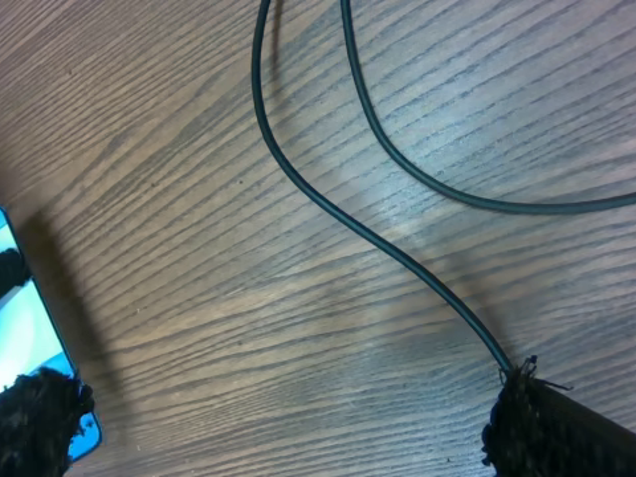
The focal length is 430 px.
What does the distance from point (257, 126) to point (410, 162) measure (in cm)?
8.5

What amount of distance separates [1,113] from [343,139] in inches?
9.74

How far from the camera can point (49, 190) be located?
0.278 metres

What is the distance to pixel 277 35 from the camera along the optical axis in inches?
9.10

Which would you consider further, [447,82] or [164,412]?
[164,412]

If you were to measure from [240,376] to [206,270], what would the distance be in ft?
0.209

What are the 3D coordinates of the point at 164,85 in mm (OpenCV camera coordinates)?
(-92, -91, 251)

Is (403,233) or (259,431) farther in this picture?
(259,431)

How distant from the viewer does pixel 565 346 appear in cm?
19.9

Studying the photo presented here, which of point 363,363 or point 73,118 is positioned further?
point 73,118

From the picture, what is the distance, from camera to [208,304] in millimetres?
247

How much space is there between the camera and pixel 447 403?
214 mm

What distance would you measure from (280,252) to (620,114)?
16.8cm

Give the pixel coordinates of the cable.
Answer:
[382,245]

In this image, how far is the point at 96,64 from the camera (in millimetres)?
264

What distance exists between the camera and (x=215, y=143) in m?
0.243

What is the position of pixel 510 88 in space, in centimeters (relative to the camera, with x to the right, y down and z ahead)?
(8.8, -6.9, 20.2)

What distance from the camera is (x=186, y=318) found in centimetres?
25.2
